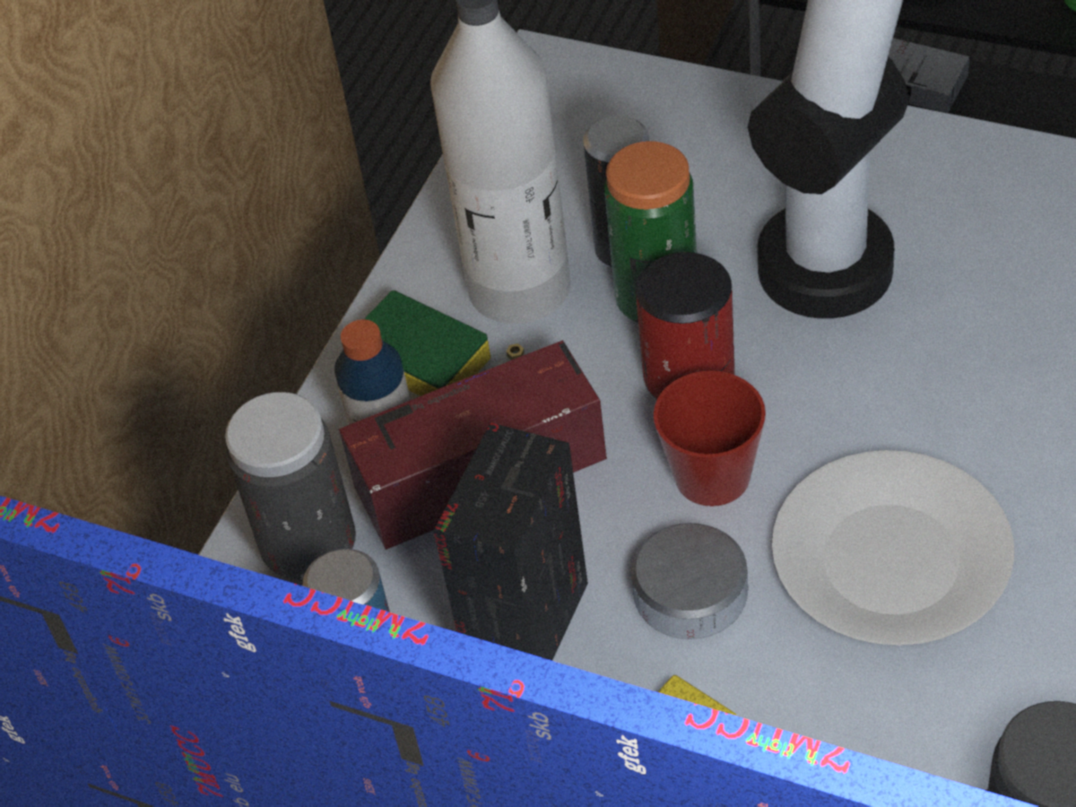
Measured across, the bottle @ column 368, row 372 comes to 0.05 metres.
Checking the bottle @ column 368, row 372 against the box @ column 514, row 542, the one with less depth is the box.
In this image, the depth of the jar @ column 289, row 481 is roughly 1.47 metres.
